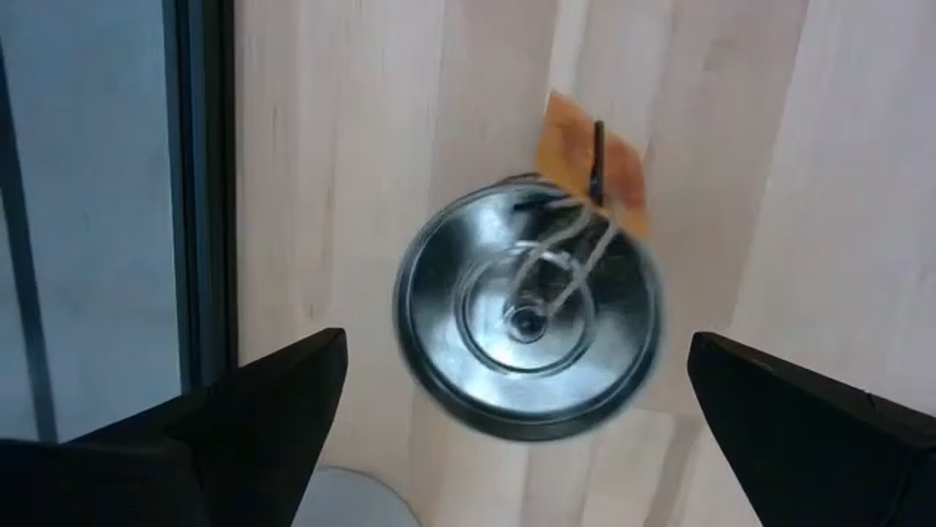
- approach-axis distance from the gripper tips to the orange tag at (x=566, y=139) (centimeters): 2.6
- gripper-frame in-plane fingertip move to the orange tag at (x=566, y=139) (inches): right by 0.5, then up by 1.8
